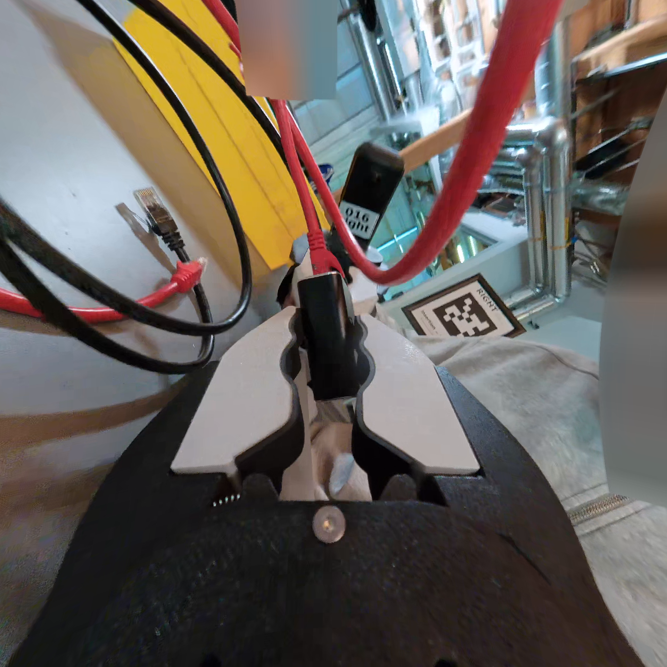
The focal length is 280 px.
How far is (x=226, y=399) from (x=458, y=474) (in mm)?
62

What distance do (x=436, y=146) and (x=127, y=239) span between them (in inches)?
121.51

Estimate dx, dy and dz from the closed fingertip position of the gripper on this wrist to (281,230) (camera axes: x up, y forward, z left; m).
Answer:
(0.126, 0.222, 0.067)

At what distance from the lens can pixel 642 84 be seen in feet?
7.18

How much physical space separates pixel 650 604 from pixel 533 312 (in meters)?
3.29

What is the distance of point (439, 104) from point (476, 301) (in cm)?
371.3

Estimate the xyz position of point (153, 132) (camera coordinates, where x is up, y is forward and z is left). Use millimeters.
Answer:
(186, 259, 167)

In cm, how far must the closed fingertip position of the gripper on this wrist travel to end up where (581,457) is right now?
29.1

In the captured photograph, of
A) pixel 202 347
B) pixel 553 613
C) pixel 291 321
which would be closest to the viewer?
pixel 553 613

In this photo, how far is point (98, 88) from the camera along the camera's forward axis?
0.684 feet

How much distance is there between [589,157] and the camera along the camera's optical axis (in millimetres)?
2435

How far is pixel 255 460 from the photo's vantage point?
65 millimetres

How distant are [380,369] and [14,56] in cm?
24.9

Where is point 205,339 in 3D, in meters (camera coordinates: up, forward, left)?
(-0.004, 0.176, 0.081)

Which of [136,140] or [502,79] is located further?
[136,140]

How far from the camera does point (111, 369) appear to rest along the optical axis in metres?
0.12

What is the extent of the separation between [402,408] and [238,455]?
0.143ft

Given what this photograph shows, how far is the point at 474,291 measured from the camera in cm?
94.7

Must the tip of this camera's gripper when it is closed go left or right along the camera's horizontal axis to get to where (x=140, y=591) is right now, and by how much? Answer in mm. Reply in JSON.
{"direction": "left", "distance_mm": 28}

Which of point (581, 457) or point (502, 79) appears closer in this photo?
point (502, 79)

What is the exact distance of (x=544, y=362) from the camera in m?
0.36

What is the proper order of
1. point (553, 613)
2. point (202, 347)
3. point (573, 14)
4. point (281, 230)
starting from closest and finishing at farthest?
point (553, 613) < point (202, 347) < point (281, 230) < point (573, 14)

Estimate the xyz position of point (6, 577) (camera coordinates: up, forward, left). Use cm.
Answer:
(-5.9, 6.7, 7.9)

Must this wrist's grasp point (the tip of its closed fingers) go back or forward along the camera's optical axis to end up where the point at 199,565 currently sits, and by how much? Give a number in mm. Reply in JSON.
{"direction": "back", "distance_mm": 99}

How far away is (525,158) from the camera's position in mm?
2300

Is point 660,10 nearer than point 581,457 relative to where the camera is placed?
No

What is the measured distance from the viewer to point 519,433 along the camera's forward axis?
0.971 feet
